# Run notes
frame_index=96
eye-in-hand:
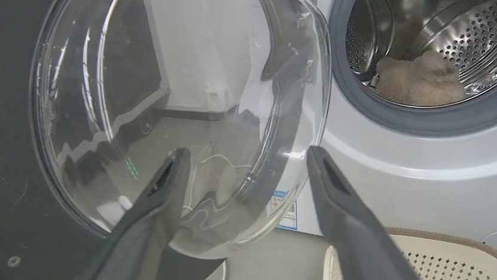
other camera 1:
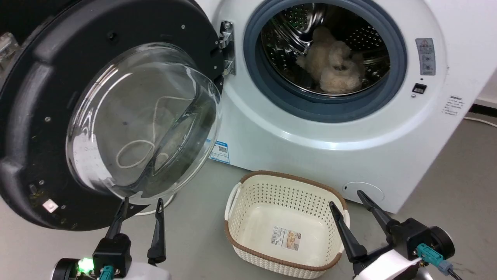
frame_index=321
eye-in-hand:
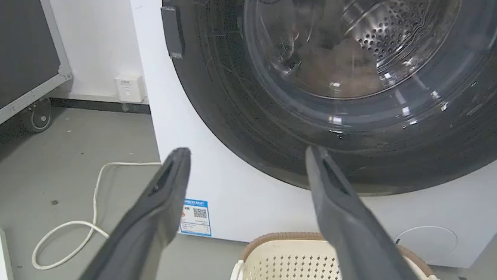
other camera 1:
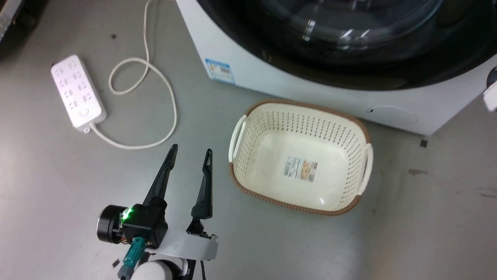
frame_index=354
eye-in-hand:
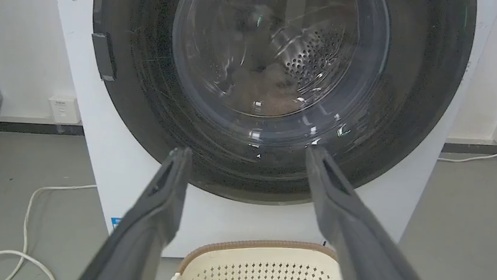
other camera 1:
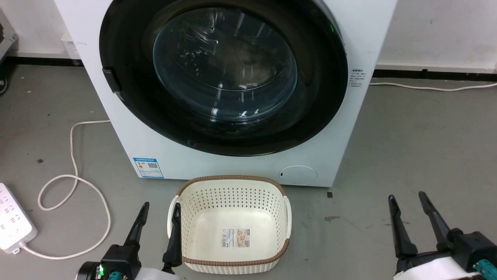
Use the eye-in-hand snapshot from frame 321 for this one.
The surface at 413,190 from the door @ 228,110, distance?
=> Around 29.2cm.
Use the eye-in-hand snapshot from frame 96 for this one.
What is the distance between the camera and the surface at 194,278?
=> The camera is 35.6cm from the surface at 194,278.
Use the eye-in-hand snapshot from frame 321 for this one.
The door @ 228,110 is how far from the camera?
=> It's roughly 41.5cm from the lens.
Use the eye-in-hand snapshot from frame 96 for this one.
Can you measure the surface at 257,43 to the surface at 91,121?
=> About 15.3cm, straight-line.
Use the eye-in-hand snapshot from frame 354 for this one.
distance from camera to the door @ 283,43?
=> It's 44.9cm away.
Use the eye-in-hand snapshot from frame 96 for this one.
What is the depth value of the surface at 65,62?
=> It's about 19.0cm away.
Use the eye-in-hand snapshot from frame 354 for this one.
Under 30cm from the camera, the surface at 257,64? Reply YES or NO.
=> NO
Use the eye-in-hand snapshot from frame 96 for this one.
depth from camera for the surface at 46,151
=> Estimated at 19.7cm.
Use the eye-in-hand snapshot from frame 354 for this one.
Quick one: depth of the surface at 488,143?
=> Somewhere near 110.8cm.
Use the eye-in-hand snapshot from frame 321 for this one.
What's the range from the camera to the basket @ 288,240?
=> That's 49.1cm.
